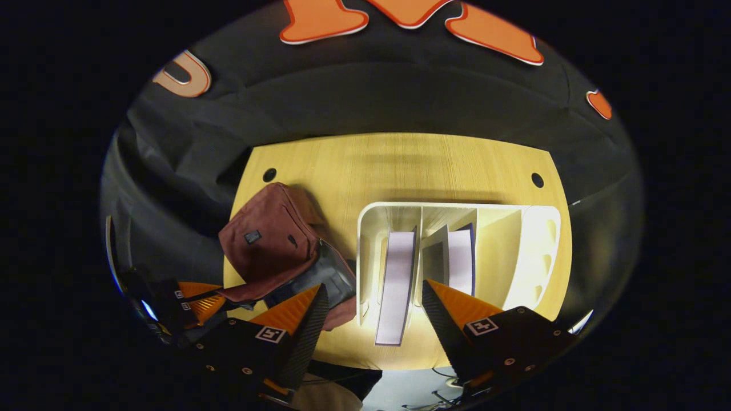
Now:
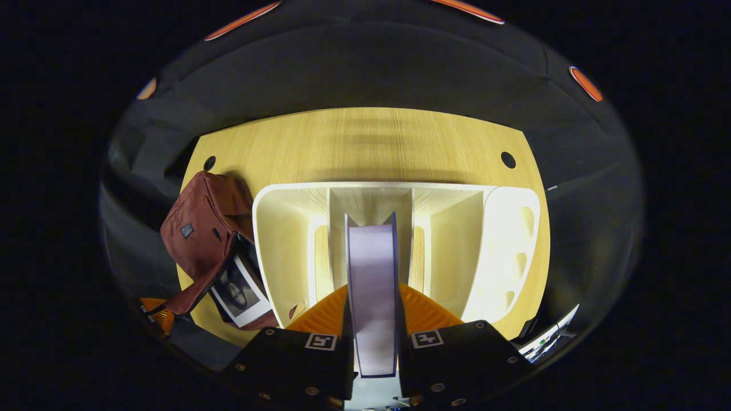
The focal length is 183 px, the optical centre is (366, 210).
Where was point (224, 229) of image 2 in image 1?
[305, 236]
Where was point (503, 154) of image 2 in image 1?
[533, 175]
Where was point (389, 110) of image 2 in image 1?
[439, 136]
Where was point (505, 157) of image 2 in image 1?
[535, 177]
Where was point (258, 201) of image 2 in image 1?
[362, 215]
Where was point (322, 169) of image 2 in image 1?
[387, 188]
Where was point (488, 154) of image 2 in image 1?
[521, 176]
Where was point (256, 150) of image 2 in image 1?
[320, 167]
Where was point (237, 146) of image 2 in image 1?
[300, 161]
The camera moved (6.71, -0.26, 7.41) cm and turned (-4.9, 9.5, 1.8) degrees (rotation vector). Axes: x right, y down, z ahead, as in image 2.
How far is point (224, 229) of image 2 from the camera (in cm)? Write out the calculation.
Same point in image 1: (305, 236)
Lens distortion: too large to triangulate
Depth by eye ~ 24.0 cm
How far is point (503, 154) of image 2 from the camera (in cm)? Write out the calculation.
Same point in image 1: (533, 175)
Lens distortion: too large to triangulate
Depth by eye ~ 36.4 cm
